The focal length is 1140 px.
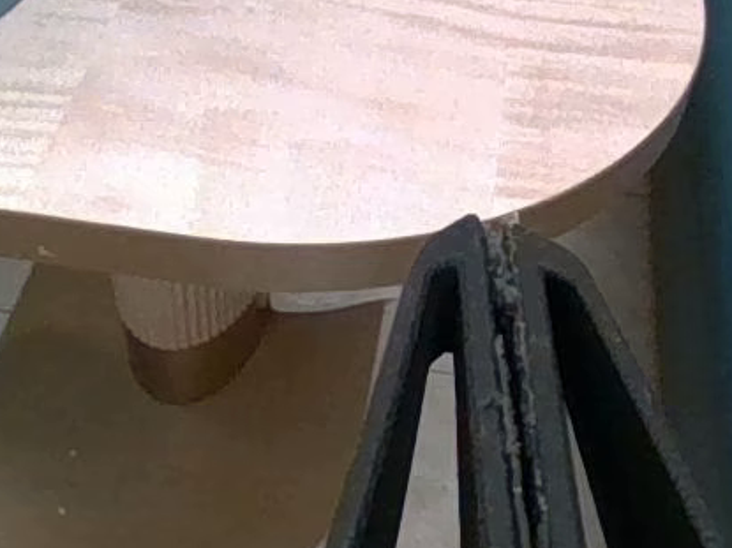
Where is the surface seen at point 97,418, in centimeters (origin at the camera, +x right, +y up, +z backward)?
(-26.6, -14.3, -112.8)

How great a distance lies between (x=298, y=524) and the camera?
1.057 m

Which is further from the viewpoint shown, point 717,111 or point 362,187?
point 717,111

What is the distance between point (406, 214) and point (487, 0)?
0.113 meters

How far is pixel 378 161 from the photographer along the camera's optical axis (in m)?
0.343

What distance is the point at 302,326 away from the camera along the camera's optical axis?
1.218 metres

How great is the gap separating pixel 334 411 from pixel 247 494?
12.5 cm

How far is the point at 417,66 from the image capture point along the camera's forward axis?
1.231ft

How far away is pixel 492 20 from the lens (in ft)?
1.294

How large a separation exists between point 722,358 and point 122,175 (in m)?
0.531

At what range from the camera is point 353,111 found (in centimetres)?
35.8

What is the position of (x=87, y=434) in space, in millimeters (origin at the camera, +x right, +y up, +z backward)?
(-273, -157, -1115)

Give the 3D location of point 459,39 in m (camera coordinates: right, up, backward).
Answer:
(0.031, 0.079, -0.386)

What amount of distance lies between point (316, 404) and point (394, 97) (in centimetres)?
80.8

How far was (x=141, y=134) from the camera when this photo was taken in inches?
13.56

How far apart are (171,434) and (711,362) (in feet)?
1.813

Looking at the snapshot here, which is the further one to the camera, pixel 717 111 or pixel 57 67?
pixel 717 111

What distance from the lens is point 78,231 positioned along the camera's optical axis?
0.321 m

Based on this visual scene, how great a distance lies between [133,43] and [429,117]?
10.0 centimetres

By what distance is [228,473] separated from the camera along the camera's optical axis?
1.091 m
